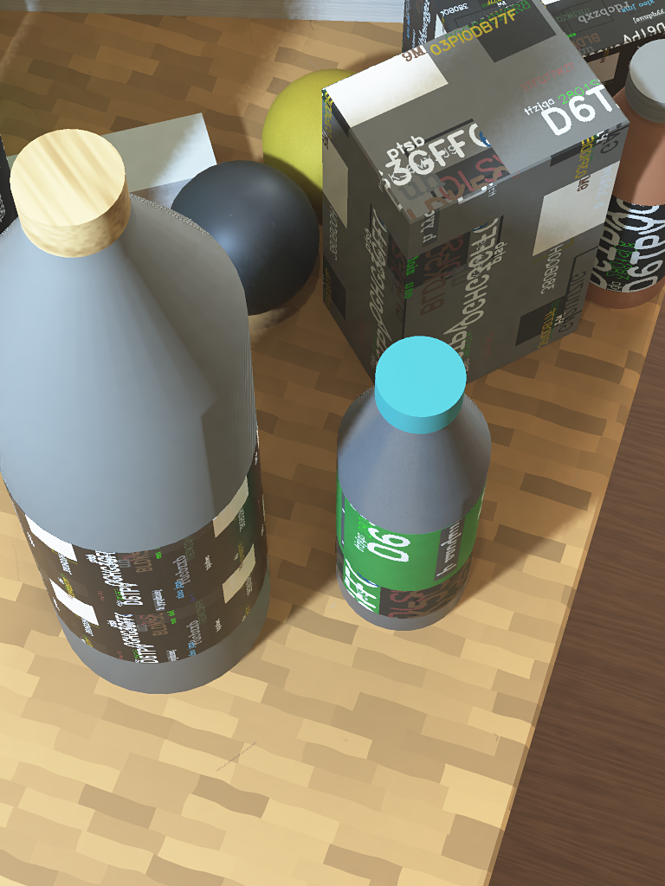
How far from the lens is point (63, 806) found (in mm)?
730

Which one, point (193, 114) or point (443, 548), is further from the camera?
point (193, 114)

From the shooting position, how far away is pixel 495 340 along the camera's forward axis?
0.783 metres

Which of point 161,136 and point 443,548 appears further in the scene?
point 161,136

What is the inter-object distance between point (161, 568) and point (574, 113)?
22.3 cm

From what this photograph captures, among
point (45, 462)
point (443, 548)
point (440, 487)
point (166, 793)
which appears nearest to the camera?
point (45, 462)

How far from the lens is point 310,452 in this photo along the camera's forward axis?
794 millimetres

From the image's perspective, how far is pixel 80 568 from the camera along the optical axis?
630 mm

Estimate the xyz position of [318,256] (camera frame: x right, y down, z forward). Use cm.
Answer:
(-0.6, -8.4, 83.5)

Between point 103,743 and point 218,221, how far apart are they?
21.8 cm

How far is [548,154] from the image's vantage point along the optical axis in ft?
2.190

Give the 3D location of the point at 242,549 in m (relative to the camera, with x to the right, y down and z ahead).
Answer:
(-0.032, 0.038, 0.662)

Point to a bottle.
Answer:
(409, 487)

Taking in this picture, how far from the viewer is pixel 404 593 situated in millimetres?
721

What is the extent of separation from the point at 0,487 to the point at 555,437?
0.237 m

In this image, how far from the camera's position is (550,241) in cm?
72.7

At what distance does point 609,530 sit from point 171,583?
1099 mm

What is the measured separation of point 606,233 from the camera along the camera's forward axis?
2.538ft
